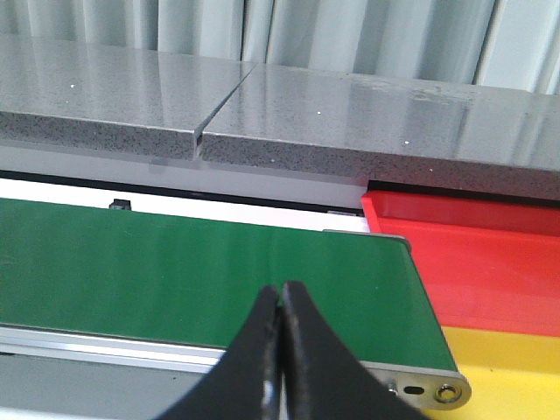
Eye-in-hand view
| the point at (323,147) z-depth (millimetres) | 522 |
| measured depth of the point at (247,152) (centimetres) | 53 |
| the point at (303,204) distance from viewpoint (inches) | 23 |
